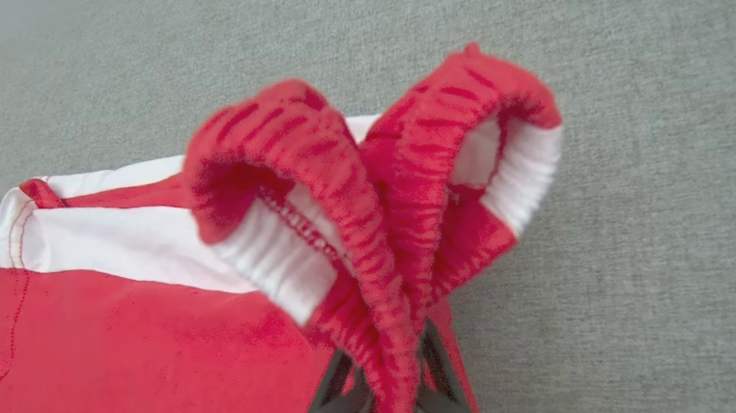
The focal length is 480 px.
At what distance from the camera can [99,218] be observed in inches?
8.93

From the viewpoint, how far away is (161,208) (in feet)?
0.69

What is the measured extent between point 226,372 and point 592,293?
131 mm

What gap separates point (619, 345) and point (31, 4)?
2.938 ft

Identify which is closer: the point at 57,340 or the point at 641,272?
the point at 641,272

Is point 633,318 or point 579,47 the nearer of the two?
point 633,318

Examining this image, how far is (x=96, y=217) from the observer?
0.23 m

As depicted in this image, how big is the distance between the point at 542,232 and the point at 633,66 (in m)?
0.06

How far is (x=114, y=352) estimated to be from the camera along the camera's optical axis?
20.2cm

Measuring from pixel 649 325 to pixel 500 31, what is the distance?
0.12m

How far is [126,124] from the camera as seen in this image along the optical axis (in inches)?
10.83

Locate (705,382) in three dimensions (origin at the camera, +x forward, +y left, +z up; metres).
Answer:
(0.119, -0.090, -0.047)

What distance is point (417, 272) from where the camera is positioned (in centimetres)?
8.1

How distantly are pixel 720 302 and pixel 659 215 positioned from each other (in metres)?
0.03

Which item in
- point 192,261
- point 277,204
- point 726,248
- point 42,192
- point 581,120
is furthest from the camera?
point 42,192

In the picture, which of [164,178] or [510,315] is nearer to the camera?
[510,315]

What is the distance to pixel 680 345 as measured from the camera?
0.12m

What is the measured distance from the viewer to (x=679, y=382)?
0.398ft

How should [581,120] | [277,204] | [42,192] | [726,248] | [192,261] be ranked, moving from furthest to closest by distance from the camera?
1. [42,192]
2. [192,261]
3. [581,120]
4. [726,248]
5. [277,204]

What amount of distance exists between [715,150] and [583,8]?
0.227ft

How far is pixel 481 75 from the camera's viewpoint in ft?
0.27

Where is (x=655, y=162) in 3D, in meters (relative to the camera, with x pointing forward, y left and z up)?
(0.143, -0.088, 0.013)

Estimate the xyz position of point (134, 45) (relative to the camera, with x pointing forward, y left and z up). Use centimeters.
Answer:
(30.6, 14.6, 10.0)
